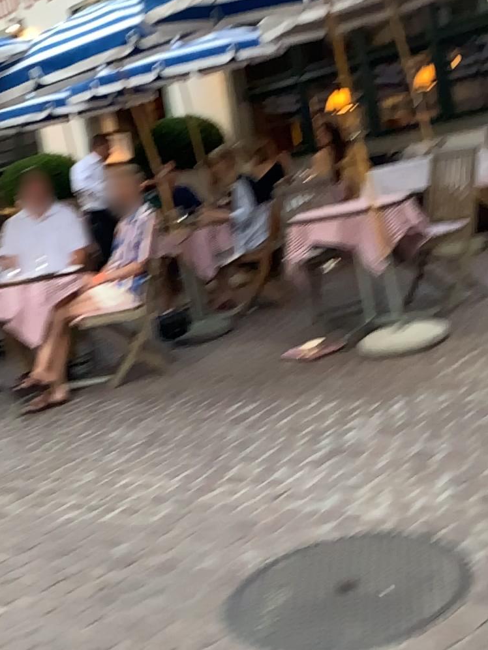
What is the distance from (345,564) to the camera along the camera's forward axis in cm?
321

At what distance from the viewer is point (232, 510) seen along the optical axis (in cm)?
386

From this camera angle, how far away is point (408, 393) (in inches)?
188

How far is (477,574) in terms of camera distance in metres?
2.97

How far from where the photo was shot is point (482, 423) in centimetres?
419

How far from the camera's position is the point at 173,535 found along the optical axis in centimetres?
375

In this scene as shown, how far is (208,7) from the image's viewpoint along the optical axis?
457cm

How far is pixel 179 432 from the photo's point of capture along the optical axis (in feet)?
16.3
